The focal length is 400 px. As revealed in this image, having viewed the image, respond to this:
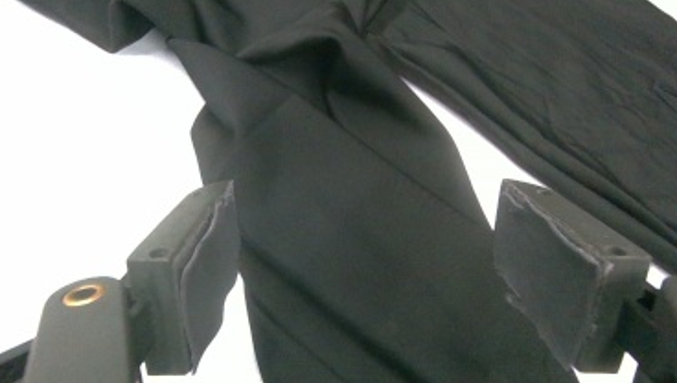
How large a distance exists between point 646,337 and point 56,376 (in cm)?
8.3

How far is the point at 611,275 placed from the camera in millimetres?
65

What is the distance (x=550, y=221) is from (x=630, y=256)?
1.4 cm

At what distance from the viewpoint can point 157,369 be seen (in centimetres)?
6.8

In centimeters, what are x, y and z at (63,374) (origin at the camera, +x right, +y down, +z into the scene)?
(-3.3, 2.2, 4.8)

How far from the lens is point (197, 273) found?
0.238ft

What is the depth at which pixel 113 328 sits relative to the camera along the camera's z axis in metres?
0.06

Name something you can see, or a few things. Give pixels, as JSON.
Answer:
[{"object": "black leg", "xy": [343, 127]}]

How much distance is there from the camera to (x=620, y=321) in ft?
0.22

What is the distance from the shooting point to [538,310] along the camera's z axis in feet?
0.27

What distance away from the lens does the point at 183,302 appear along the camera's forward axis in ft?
0.22

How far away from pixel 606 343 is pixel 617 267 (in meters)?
0.01

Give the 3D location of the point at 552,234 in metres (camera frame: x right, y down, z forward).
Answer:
(0.041, 0.008, 0.077)

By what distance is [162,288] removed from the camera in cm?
6.3
